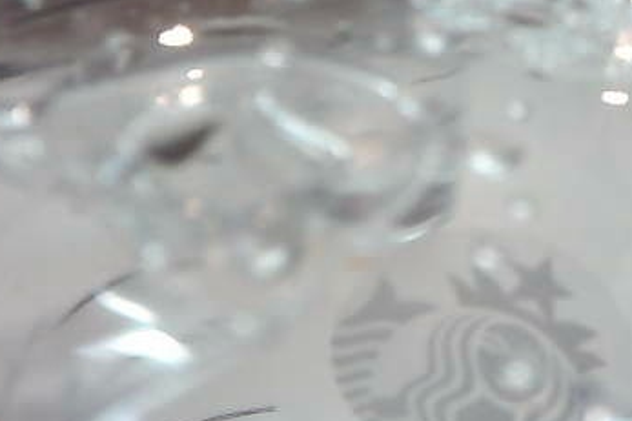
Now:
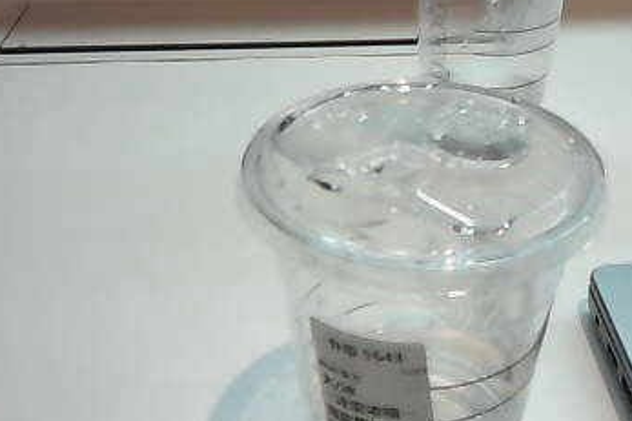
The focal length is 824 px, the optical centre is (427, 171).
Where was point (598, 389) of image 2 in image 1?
out of view
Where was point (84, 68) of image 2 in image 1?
out of view
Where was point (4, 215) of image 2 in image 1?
out of view
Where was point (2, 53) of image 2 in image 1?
out of view
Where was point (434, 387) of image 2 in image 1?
out of view
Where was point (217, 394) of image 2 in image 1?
out of view
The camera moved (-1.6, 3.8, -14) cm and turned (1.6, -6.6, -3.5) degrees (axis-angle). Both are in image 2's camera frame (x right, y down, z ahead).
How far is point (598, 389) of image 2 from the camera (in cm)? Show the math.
Same point in image 1: out of view, so can't triangulate
Estimated depth ≈ 32.1 cm
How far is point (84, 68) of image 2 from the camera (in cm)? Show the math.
Same point in image 1: out of view, so can't triangulate
Estimated depth ≈ 55.7 cm
